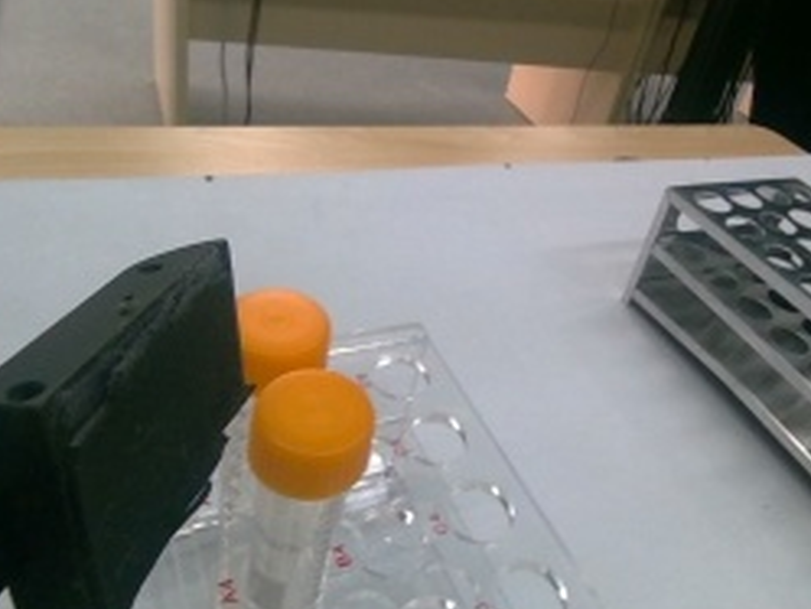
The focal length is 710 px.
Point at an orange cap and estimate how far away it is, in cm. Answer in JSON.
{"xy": [314, 411], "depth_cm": 12.0}
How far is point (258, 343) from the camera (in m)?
0.131
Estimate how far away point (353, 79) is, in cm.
229.7
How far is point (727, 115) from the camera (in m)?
1.623
